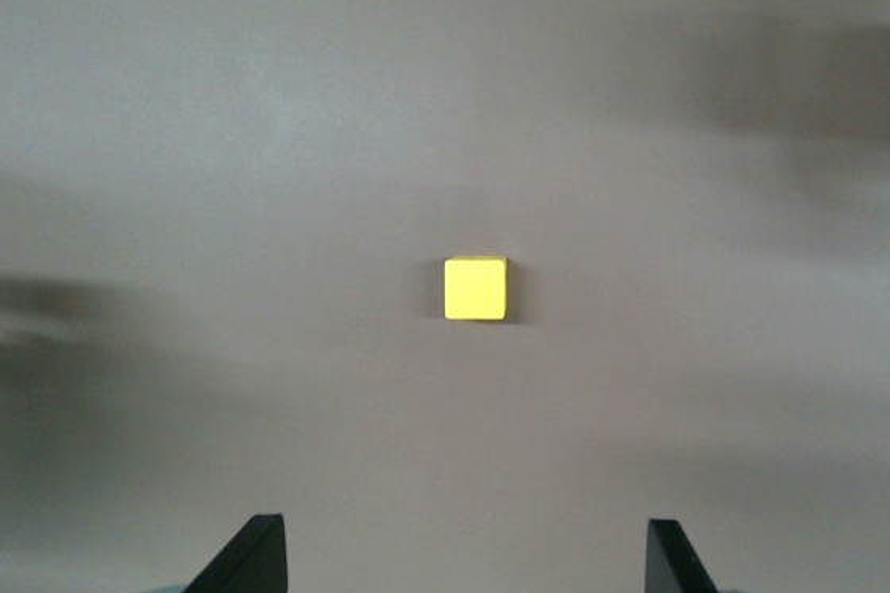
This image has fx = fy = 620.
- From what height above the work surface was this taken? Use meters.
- Roughly 0.550 metres.
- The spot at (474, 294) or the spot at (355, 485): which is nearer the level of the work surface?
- The spot at (355, 485).
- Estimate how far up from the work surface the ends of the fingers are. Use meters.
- Roughly 0.399 metres.
